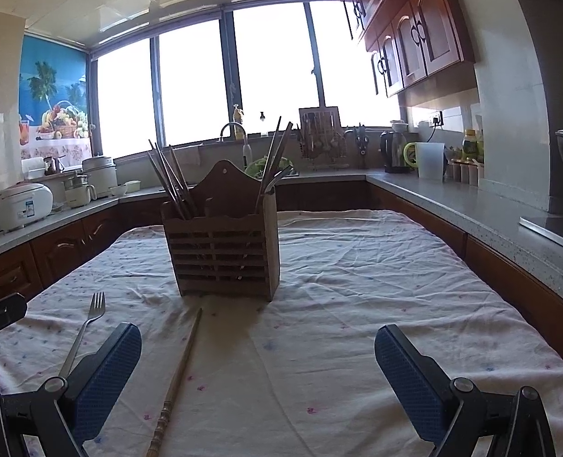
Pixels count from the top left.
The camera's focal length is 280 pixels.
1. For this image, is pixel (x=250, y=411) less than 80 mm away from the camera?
No
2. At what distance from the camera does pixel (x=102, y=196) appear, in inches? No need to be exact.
59
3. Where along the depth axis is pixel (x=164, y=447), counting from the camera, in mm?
136
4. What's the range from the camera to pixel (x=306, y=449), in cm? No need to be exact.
14
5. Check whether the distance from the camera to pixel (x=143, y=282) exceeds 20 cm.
Yes
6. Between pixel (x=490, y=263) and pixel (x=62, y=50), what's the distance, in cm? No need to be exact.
249
